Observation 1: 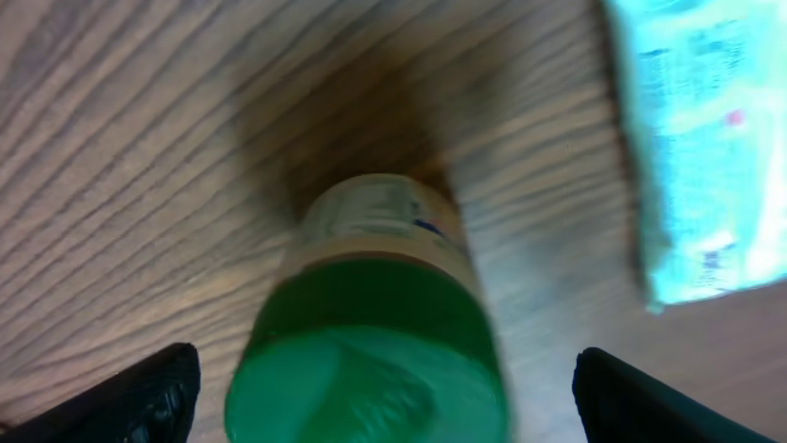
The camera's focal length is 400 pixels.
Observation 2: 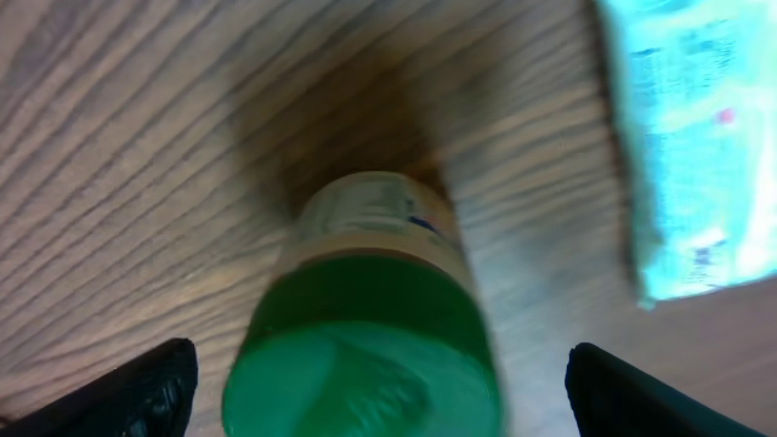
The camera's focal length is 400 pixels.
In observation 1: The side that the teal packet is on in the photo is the right.
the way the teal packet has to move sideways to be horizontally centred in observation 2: left.
